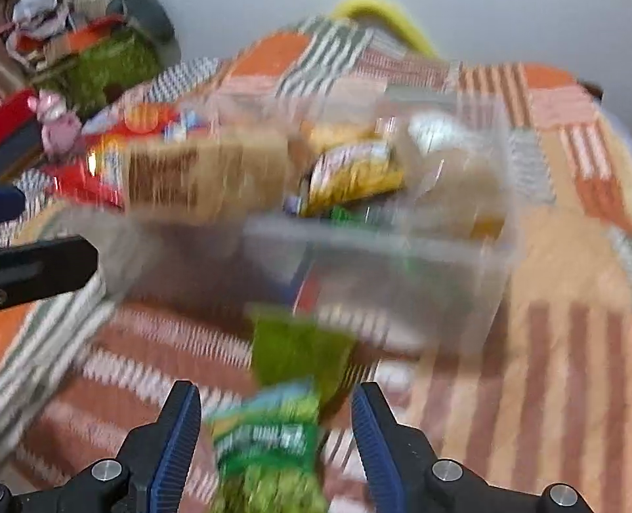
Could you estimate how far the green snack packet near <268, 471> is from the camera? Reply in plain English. I'd estimate 12.1 cm.
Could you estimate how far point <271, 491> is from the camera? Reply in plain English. I'd estimate 11.5 cm.
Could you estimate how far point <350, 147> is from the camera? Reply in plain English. I'd estimate 24.8 cm.
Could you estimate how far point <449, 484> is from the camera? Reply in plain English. I'd estimate 6.8 cm.
